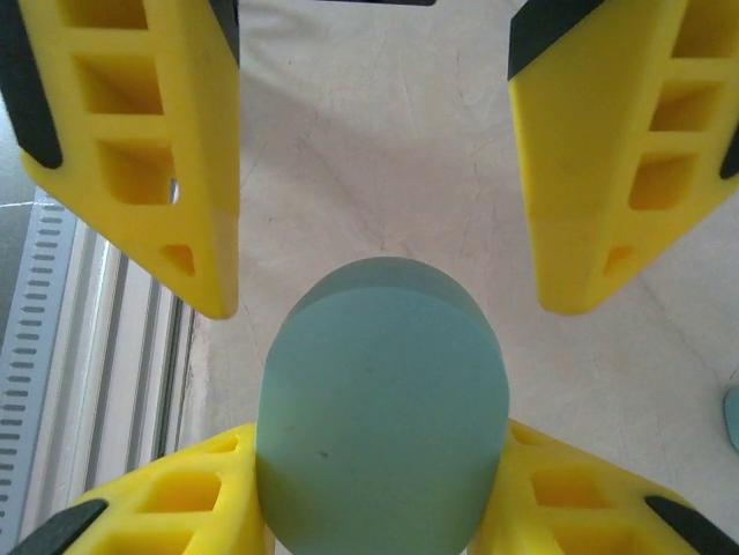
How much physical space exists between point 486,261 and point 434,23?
23.8cm

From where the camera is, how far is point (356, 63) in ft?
1.38

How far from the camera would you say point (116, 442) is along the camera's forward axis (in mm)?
348

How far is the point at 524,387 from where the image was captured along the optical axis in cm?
36.6

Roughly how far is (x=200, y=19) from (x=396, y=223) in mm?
330

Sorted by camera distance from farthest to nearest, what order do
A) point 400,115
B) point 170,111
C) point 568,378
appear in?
point 400,115 > point 568,378 > point 170,111

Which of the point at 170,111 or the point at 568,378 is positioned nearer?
the point at 170,111

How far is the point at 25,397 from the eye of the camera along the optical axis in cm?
35.5

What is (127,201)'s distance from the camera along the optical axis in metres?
0.07

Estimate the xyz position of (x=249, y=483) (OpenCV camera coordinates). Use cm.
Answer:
(-1.7, 3.1, 6.7)

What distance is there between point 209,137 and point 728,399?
448 millimetres

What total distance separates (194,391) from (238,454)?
0.31 meters

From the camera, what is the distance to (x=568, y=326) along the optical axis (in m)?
0.38

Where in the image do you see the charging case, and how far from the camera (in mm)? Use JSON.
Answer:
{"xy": [381, 405], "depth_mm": 69}

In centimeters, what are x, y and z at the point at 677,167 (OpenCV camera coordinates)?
(5.5, -2.0, 7.8)

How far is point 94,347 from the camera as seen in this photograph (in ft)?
1.19

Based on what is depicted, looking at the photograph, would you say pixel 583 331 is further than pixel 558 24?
Yes

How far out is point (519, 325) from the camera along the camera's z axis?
1.235ft
